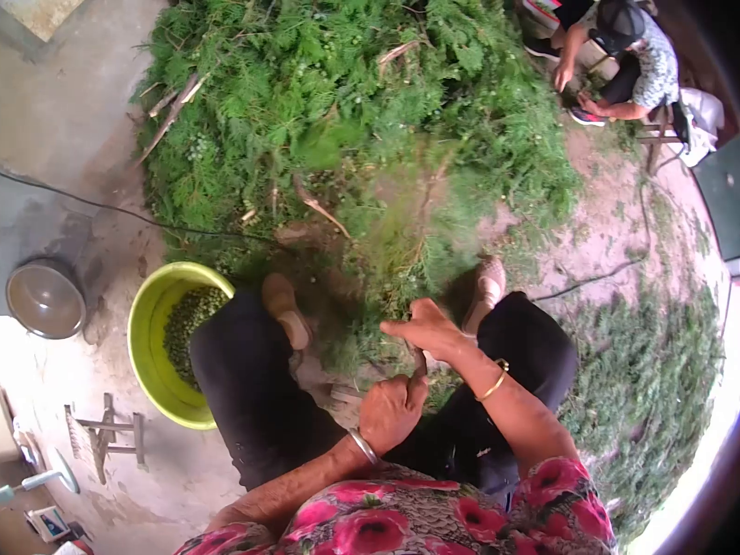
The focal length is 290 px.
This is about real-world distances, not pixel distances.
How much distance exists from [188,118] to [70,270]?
39.63 inches

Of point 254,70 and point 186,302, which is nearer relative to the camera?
point 254,70

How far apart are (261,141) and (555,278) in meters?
0.945

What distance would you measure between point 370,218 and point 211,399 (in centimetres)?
62.6

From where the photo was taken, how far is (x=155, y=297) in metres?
0.660

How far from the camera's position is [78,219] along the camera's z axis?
77.1 cm

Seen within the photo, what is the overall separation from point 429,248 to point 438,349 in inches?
7.76

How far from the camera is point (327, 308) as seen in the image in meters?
0.790

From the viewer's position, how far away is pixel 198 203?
737 mm

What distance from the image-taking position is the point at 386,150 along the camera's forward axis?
32.07 inches

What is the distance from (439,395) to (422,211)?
0.513m

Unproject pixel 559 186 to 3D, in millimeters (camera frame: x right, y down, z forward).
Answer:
(647, -288, 760)

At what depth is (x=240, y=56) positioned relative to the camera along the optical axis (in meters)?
0.486

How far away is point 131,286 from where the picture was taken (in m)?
0.816

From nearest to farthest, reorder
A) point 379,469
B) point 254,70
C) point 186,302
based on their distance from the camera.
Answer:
1. point 379,469
2. point 254,70
3. point 186,302

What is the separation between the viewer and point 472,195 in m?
0.806

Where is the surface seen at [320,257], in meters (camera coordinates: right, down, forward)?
(-0.140, -0.056, 0.801)

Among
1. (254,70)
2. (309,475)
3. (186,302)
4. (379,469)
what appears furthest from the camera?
(186,302)

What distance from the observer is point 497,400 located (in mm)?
310

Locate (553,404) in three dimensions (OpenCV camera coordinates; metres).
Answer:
(0.283, 0.189, 0.332)

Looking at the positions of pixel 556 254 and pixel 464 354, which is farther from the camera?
pixel 556 254

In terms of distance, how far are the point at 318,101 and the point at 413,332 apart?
0.582 metres

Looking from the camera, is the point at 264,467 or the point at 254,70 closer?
the point at 264,467
